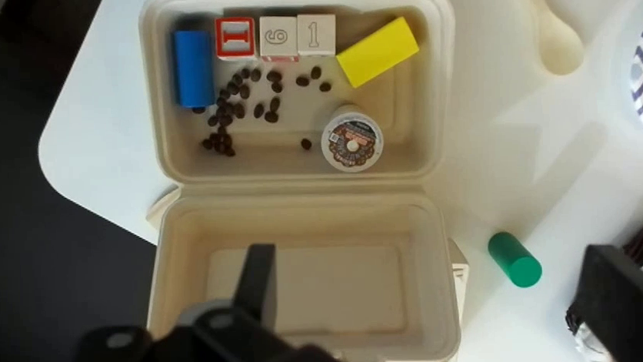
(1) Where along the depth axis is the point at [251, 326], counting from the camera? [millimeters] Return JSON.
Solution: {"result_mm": 112}
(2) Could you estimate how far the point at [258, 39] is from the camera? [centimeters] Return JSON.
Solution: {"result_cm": 46.8}
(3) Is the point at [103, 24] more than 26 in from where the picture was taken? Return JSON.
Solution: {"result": false}
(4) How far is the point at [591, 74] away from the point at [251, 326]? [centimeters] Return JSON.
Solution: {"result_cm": 46.9}
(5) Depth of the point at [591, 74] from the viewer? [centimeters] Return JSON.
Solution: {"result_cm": 49.3}
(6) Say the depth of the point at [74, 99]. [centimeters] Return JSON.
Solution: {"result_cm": 49.8}
